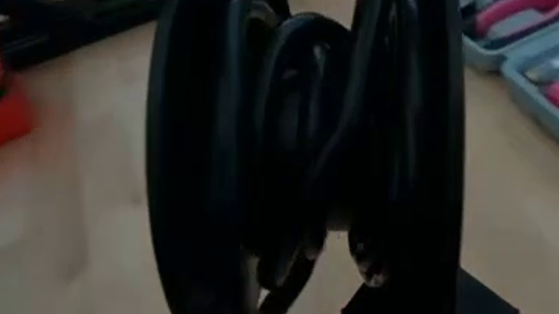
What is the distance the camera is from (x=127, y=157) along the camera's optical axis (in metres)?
0.415

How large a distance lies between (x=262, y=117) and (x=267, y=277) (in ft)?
0.098

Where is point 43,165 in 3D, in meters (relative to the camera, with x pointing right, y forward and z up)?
(-0.184, 0.436, -0.008)

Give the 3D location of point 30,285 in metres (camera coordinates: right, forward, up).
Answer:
(-0.160, 0.353, -0.085)

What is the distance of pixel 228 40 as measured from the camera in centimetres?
9.1

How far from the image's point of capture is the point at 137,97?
46.6 cm

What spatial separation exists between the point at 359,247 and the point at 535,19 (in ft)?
1.178

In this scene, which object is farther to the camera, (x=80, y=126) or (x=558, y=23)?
(x=80, y=126)

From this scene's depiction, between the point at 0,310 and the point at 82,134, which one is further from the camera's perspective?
the point at 82,134

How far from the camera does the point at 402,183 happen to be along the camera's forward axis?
0.077 m

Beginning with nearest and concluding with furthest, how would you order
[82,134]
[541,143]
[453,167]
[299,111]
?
[453,167] < [299,111] < [541,143] < [82,134]

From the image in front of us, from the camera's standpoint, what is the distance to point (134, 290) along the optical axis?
326 millimetres

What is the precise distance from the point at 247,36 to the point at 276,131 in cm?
1.8

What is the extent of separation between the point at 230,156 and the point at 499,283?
225 mm

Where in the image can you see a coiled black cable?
(317, 168)

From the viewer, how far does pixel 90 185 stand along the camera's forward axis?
404 millimetres

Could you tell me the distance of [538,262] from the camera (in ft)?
0.846

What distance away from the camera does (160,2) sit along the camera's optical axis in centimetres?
54.4
